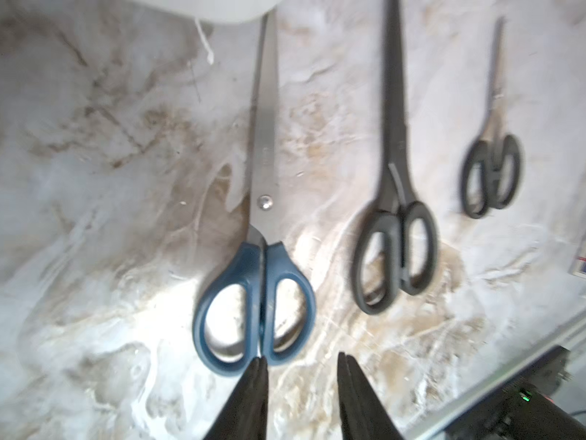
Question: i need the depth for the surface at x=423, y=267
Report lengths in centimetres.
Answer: 17.1

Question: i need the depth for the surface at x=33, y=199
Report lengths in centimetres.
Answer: 9.5

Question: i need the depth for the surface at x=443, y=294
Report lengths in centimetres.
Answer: 18.8

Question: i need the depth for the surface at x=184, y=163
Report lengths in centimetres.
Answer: 10.8

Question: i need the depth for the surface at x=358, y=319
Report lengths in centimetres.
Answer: 16.4

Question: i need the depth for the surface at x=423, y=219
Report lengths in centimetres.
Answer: 15.5

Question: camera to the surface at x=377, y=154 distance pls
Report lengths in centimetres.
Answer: 13.7

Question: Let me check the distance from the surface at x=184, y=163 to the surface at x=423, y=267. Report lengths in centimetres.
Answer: 16.3

